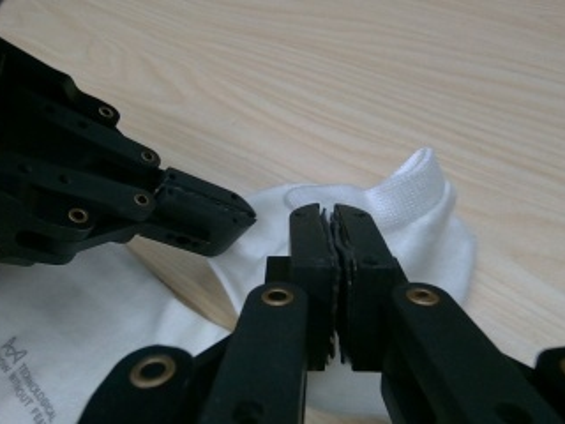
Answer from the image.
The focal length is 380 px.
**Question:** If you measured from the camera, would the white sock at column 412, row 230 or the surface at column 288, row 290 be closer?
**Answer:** The surface at column 288, row 290.

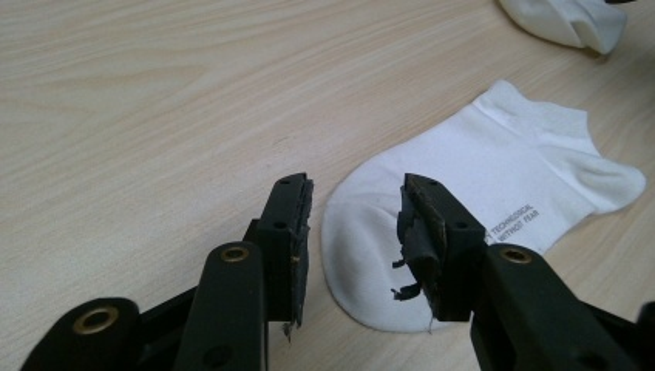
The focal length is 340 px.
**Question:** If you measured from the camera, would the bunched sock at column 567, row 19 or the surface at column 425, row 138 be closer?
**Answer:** The surface at column 425, row 138.

